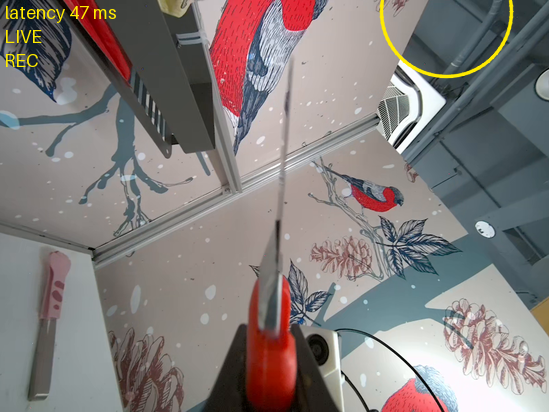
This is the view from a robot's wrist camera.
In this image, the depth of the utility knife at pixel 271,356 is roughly 0.059 m.
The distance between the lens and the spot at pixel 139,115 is 0.216 m.
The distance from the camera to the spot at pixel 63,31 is 0.259 m.
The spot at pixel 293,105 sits 0.565 m from the camera.
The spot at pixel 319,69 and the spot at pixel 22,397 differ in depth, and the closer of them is the spot at pixel 22,397.
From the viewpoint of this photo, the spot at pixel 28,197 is 0.404 m away.
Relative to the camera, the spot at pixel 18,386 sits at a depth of 0.319 m.
